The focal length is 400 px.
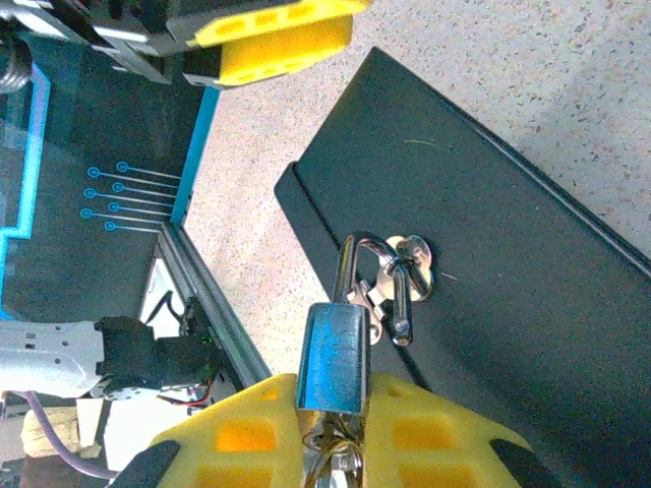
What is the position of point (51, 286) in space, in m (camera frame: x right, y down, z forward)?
(-0.480, 0.066, 0.686)

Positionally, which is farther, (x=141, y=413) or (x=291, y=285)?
(x=141, y=413)

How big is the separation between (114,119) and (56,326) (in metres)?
0.36

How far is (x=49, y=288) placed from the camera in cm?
68.7

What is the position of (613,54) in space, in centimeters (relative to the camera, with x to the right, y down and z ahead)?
(14.5, -9.8, 19.9)

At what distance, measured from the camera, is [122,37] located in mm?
112

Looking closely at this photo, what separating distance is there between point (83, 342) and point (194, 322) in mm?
171

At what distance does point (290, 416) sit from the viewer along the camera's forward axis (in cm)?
7.0

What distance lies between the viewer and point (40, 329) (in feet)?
1.24

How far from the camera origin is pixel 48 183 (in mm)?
609

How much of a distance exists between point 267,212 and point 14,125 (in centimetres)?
40.7

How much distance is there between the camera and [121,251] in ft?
2.38

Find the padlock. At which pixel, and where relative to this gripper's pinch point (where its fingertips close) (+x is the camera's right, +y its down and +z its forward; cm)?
(336, 351), offset (0.1, -1.3, -0.9)

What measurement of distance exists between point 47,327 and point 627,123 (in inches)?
18.95

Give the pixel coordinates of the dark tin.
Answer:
(488, 255)

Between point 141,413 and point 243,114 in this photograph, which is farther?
point 141,413

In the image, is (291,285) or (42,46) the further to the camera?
(42,46)

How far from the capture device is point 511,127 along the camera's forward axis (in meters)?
0.24

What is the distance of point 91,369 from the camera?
392 millimetres

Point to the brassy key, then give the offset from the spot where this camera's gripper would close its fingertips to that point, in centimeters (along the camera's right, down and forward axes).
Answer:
[341, 455], offset (0.2, 0.9, -1.1)
